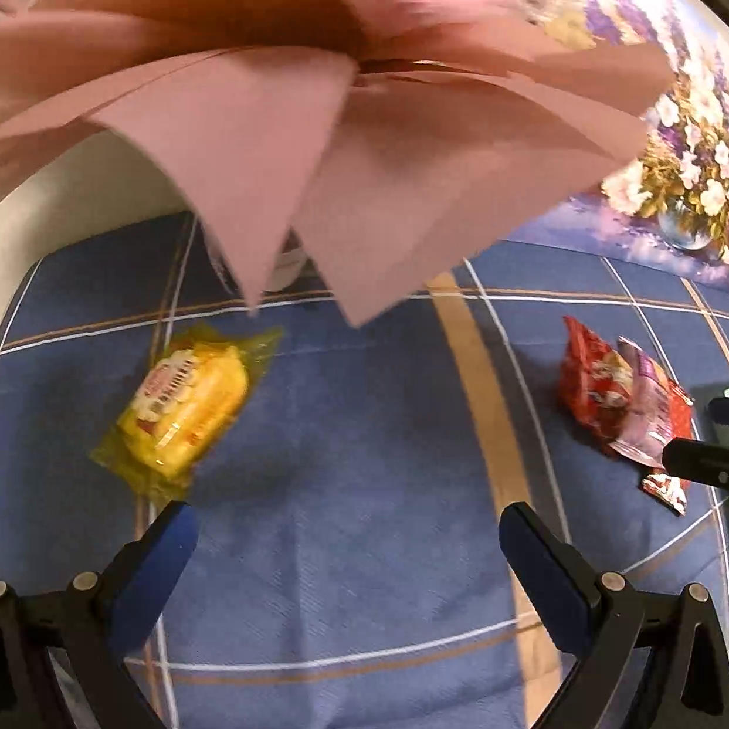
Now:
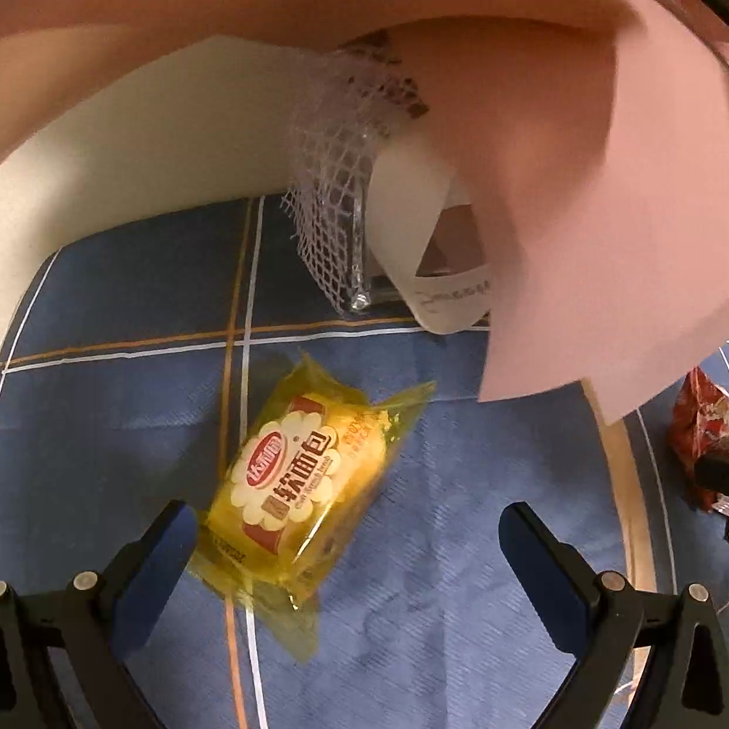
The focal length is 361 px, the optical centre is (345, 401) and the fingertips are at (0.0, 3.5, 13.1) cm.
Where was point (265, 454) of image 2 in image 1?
[157, 378]
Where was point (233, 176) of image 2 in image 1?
[167, 197]
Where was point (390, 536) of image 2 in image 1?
[255, 448]
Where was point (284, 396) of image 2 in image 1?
[177, 344]
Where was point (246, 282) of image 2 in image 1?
[176, 277]
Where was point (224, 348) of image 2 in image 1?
[155, 324]
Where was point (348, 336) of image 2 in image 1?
[243, 309]
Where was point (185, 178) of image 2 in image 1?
[133, 199]
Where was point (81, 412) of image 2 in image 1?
[53, 376]
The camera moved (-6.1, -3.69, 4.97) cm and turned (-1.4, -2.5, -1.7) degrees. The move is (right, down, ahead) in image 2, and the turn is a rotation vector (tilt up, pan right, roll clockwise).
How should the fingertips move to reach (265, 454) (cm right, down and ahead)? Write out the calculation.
Match in image 1: (157, 378)
Lens distortion: large, but it has little effect on this depth
Corrected for the turn = (157, 378) rotated by (1.4, 2.5, 1.7) degrees = (177, 364)
Parallax in y = 364 - 454 = -90 px
Pixels from centre = 364 - 401 = -37 px
Depth = (focal length · move down - pixels from centre · move ahead) / parallax = (361 · (-3.69) - (-37) · 4.97) / (-90) = (-1332.09 - (-183.89)) / (-90) = -1148.2 / (-90) = 12.8 cm
Right of the camera = (x - centre x) · depth / focal length = (265 - 345) · 12.8 / 361 = -2.8 cm
Down from the camera = (y - centre y) · depth / focal length = (454 - 401) · 12.8 / 361 = 1.9 cm
Offset = (right, down, depth) - fingertips = (-2.8, 1.9, 12.8) - (0.0, 3.5, 13.1) = (-2.8, -1.6, -0.3) cm
Would closing now pinch that exact spot? maybe
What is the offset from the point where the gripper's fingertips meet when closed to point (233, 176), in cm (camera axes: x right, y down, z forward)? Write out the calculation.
Match in image 1: (167, 197)
Lens distortion: too large to triangulate
Depth by eye ≈ 24.0 cm
Right of the camera ≈ -9.1 cm
Down from the camera ≈ -18.1 cm
Offset = (right, down, depth) - fingertips = (-9.1, -18.1, 24.0) - (0.0, 3.5, 13.1) = (-9.1, -21.6, 10.9) cm
Would closing now pinch that exact spot? no
